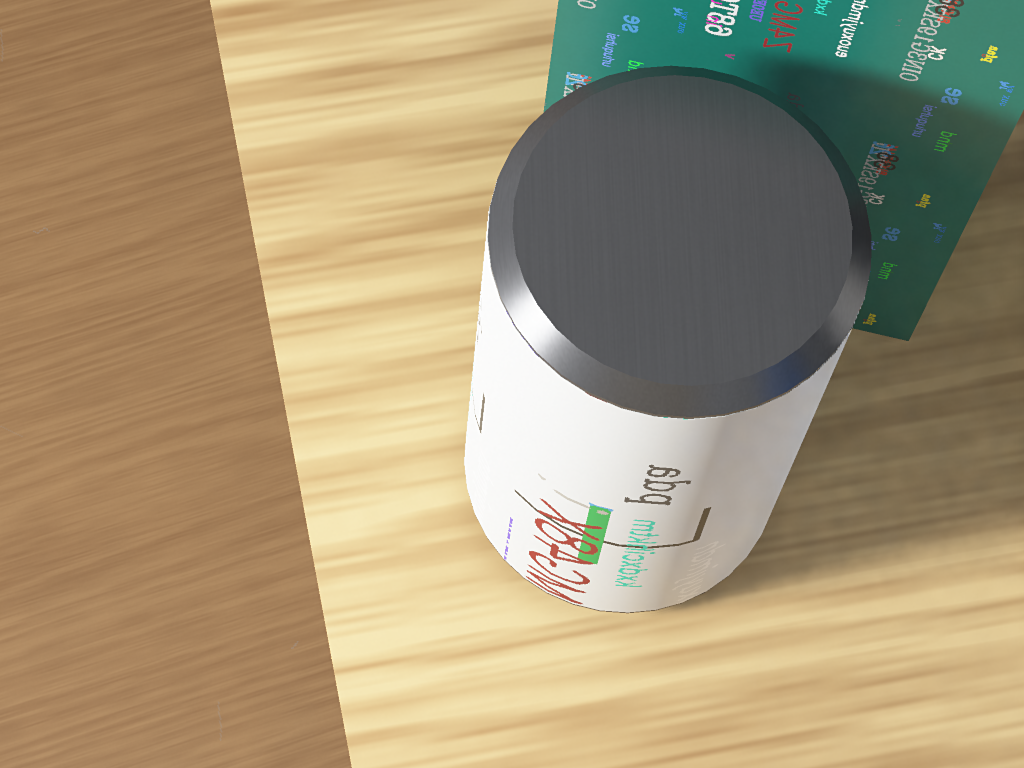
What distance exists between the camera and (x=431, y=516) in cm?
55.8

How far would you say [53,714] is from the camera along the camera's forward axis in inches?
48.30

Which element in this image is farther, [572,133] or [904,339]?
[904,339]

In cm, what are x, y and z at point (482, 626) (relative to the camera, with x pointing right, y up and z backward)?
(-0.6, -5.0, -55.0)

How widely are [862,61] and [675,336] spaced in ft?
0.223

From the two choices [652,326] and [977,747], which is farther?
[977,747]

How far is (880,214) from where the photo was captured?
526 mm

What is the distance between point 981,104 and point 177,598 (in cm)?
82.3

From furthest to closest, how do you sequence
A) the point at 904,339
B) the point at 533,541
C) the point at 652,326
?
the point at 904,339, the point at 533,541, the point at 652,326

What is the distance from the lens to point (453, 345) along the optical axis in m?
0.573

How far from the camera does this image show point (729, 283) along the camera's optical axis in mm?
448

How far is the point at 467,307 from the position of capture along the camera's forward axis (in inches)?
22.69

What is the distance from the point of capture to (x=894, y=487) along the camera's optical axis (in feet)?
1.857

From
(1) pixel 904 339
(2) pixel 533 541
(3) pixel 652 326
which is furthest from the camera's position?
(1) pixel 904 339

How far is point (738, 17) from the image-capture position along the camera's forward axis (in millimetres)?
470

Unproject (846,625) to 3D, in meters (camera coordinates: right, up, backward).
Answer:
(0.070, -0.050, -0.554)

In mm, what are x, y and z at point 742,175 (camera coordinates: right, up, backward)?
(39, 36, -455)

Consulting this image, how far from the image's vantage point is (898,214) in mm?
525

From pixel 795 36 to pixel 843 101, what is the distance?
0.023 metres

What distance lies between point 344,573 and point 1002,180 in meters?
0.173

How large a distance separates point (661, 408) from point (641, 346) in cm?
1.1

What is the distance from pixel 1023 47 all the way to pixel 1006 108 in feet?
0.072
